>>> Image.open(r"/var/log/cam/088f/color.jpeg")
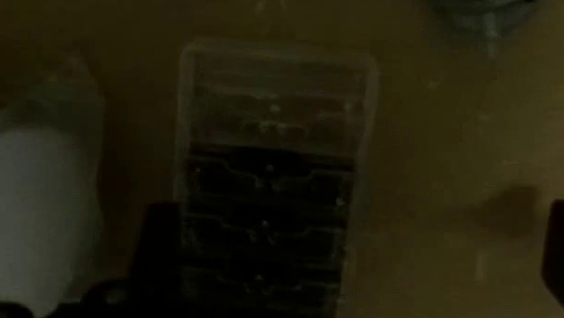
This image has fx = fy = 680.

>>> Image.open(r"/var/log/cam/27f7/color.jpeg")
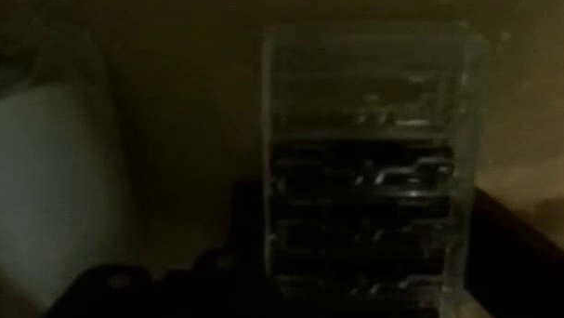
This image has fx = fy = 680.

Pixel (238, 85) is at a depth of 14.7 centimeters.
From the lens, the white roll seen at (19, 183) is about 12.7 centimeters away.
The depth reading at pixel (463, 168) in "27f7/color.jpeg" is 14.7 centimeters.
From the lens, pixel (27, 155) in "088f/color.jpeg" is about 14.3 centimeters away.
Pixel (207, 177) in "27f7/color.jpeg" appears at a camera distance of 15.6 centimeters.
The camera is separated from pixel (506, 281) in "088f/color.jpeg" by 17.5 centimeters.
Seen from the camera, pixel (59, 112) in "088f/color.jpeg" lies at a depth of 15.6 centimeters.
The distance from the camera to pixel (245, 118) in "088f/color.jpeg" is 16.6 centimeters.
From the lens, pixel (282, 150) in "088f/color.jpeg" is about 16.7 centimeters away.
